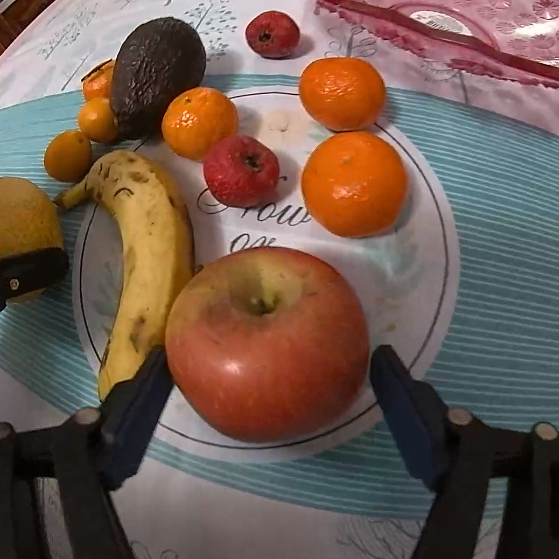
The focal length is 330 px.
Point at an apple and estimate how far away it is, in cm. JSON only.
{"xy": [267, 344], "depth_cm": 8.4}
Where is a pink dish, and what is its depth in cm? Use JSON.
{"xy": [459, 7], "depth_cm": 19.6}
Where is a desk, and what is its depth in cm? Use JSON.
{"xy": [540, 225], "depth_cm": 13.4}
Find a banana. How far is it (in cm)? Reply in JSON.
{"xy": [146, 258], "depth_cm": 12.7}
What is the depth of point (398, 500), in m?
0.107
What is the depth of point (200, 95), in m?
0.147
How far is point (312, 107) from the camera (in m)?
0.149
